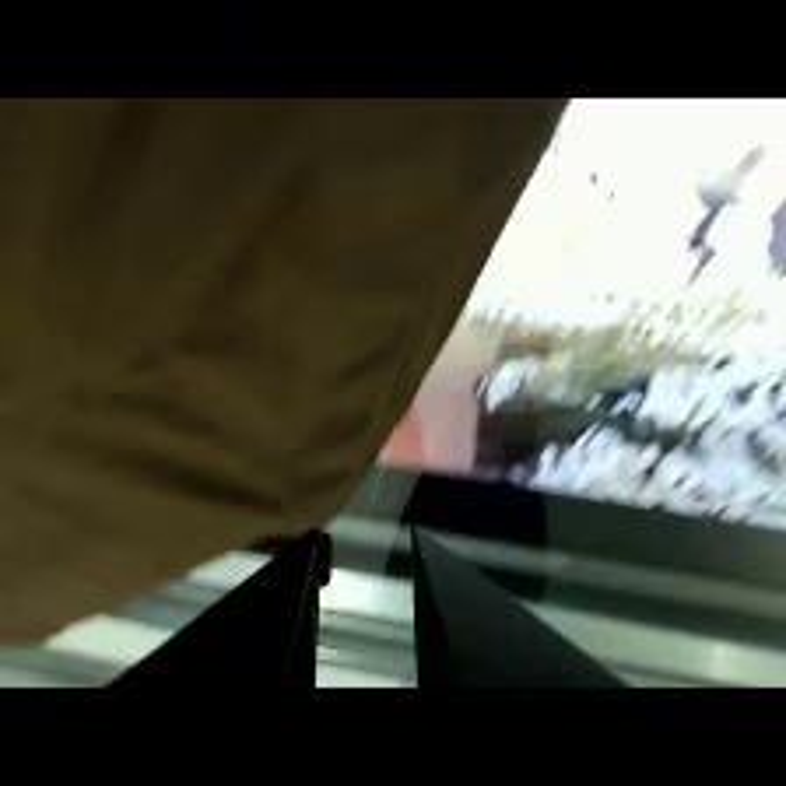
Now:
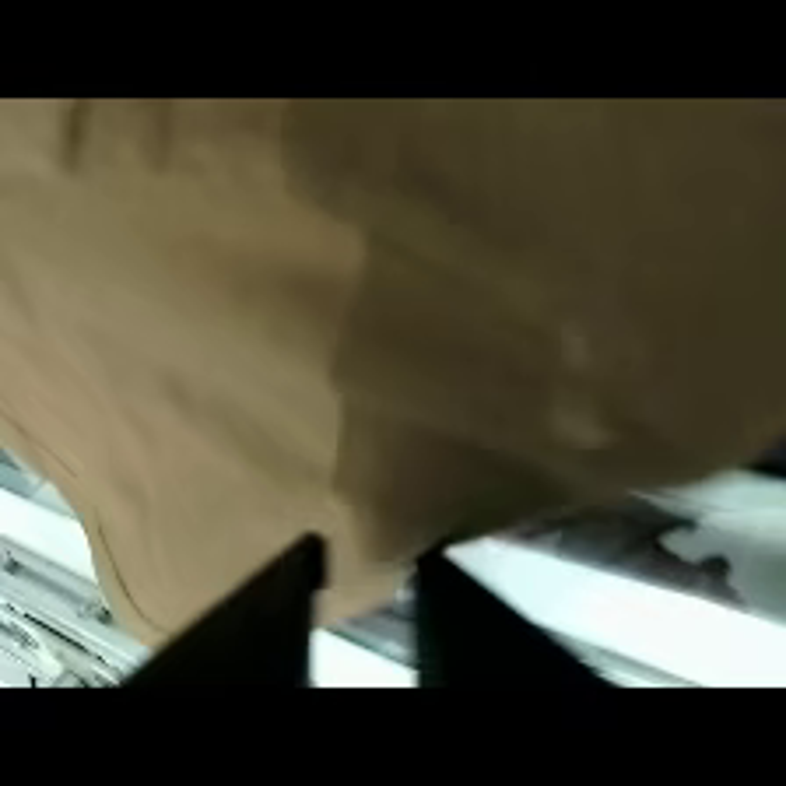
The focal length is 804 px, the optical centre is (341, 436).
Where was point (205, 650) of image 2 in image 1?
on the gripper
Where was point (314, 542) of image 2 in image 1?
on the gripper
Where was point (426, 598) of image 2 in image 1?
on the gripper
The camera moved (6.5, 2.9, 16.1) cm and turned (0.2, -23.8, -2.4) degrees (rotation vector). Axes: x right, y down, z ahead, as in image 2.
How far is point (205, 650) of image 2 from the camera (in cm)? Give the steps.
In image 1: it moves with the camera, so can't triangulate
Depth ≈ 10.6 cm
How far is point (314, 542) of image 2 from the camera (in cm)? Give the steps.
In image 1: it moves with the camera, so can't triangulate
Depth ≈ 15.5 cm
